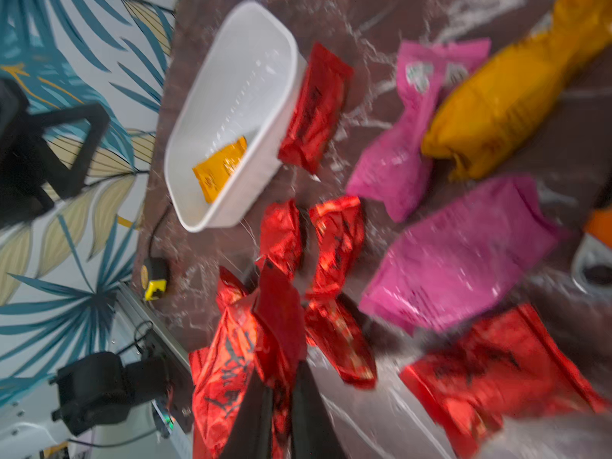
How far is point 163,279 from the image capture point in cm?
45.3

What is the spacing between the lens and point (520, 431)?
183 mm

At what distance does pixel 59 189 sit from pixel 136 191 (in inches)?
19.08

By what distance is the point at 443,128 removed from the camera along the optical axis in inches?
6.71

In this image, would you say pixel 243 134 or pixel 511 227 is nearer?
pixel 511 227

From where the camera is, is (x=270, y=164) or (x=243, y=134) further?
(x=243, y=134)

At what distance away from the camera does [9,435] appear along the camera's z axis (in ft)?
0.873

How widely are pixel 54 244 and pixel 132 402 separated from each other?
0.381 m

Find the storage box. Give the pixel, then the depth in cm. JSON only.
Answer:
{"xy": [248, 79], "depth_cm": 35.6}

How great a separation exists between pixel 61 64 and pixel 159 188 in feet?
0.945

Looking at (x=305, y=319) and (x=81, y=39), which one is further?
(x=81, y=39)

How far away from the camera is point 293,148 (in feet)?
0.859

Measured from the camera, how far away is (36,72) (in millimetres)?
430

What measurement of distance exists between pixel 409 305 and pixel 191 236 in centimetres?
37.0

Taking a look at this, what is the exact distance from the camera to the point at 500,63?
15.5cm

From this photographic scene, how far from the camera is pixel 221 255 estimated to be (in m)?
0.381

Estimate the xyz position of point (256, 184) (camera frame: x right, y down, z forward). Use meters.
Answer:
(-0.062, -0.051, 0.309)

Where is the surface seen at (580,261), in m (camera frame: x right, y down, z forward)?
(0.155, 0.017, 0.166)

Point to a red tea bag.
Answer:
(275, 318)
